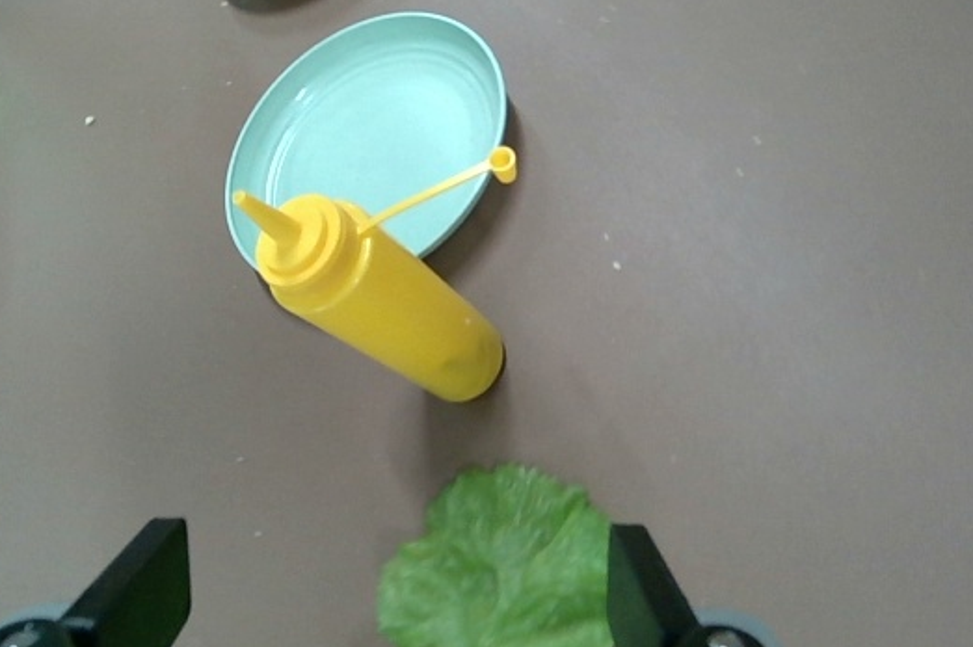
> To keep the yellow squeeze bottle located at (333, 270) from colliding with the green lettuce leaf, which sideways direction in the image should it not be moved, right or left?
right
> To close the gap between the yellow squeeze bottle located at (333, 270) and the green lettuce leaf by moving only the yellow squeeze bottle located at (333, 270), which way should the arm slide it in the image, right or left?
right
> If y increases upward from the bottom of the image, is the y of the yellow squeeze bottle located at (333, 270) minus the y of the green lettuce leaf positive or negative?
positive
